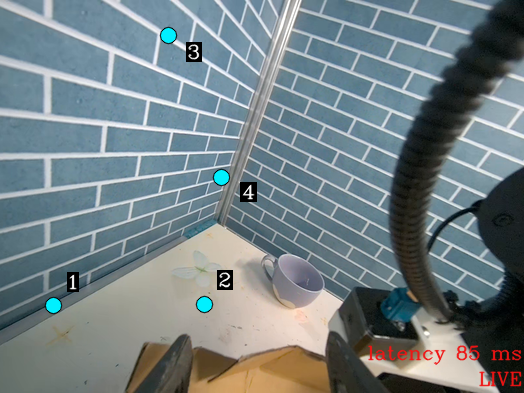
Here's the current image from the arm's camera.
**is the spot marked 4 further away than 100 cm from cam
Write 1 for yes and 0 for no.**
0

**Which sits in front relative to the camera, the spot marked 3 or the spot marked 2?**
spot marked 3

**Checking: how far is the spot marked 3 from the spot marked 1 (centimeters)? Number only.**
41.9

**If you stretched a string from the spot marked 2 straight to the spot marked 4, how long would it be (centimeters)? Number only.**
36.6

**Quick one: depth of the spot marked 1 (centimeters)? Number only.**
32.3

